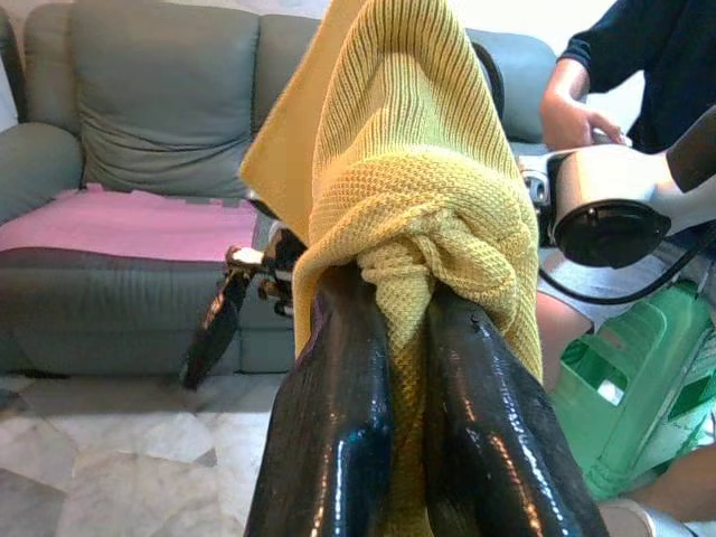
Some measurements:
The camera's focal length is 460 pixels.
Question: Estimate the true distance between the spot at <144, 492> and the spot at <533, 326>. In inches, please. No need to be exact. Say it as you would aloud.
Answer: forty-three inches

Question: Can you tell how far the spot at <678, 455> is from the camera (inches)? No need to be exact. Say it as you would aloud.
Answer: forty-two inches

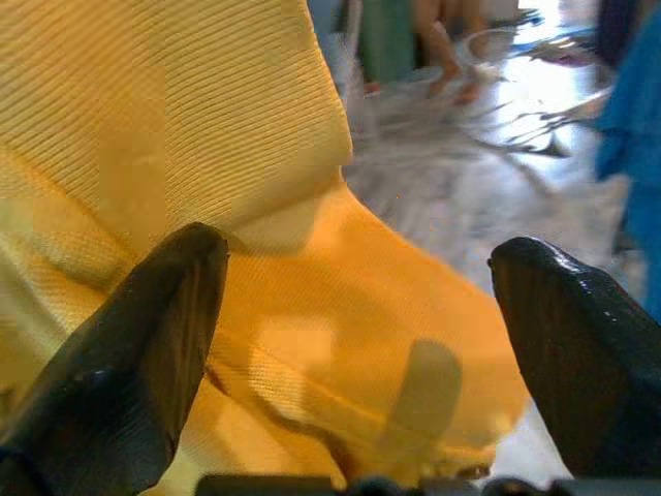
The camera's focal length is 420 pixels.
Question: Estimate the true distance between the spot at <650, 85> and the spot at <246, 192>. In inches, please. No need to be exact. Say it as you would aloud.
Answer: twenty-five inches

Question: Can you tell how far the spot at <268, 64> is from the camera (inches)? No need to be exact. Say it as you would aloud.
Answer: four inches

